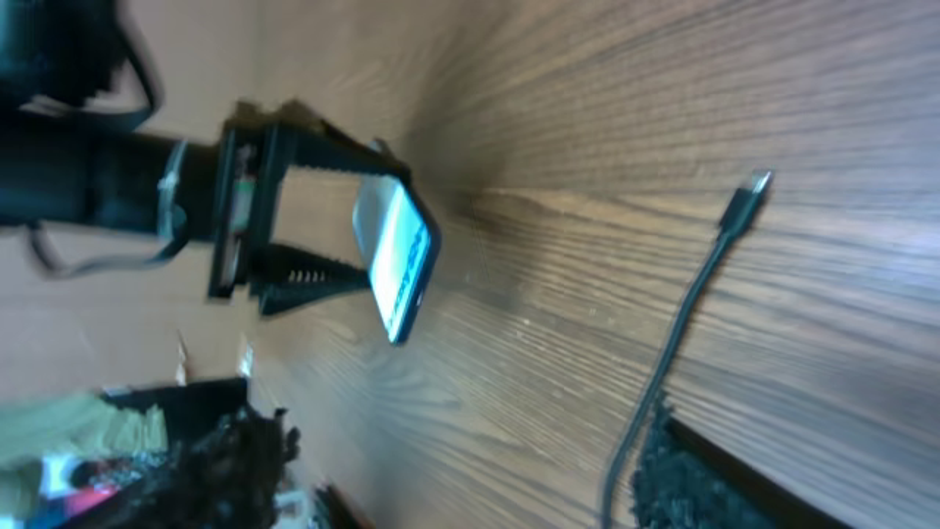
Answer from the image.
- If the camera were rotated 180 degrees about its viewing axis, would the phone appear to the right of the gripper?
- yes
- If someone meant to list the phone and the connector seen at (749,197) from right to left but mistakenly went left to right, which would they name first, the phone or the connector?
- the phone
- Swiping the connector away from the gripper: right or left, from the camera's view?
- right
